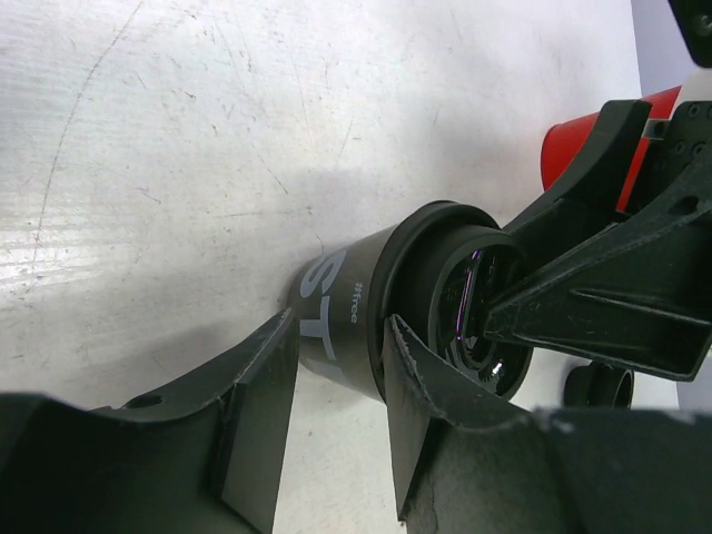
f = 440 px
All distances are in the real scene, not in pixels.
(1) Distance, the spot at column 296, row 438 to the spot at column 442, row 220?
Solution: 14.3 cm
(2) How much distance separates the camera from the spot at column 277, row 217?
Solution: 23.2 cm
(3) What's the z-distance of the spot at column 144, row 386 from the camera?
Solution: 18.8 cm
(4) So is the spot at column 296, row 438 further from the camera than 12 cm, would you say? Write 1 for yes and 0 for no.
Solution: 1
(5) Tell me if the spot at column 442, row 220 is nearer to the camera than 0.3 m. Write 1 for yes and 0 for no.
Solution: 1
